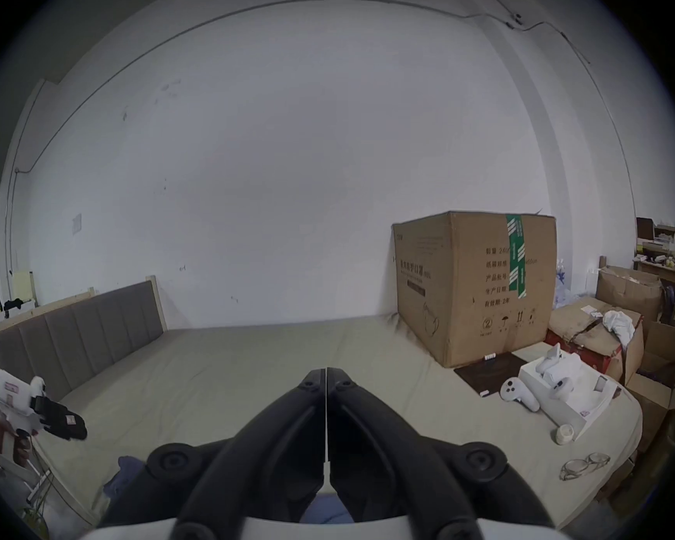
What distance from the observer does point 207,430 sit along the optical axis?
1.284 feet

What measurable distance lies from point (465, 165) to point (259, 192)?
124.2 centimetres

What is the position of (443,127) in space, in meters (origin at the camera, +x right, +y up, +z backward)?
(0.670, 0.895, -1.096)

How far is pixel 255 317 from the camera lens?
1196 mm

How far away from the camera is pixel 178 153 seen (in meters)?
1.04

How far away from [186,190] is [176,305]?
73.9cm

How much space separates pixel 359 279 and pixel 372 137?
813mm

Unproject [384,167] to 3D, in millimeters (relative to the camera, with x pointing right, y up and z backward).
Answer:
(263, 566, -1125)

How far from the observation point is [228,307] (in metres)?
1.18

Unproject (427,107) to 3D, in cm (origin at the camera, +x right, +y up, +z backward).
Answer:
(58.4, 103.1, -107.5)

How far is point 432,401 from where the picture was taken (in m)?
0.48

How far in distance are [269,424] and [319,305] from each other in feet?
3.80

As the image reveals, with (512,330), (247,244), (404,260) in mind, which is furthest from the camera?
(247,244)

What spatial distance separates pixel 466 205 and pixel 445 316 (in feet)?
2.88

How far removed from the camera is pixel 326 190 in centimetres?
113.1

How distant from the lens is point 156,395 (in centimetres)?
48.9

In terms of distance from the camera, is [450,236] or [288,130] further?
[288,130]

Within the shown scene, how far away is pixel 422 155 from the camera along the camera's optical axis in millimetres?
1121

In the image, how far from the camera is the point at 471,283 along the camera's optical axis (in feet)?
1.92

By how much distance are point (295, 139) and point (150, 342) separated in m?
1.49

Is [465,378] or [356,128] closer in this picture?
[465,378]

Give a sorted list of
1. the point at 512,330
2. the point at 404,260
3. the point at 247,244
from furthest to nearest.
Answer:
1. the point at 247,244
2. the point at 404,260
3. the point at 512,330
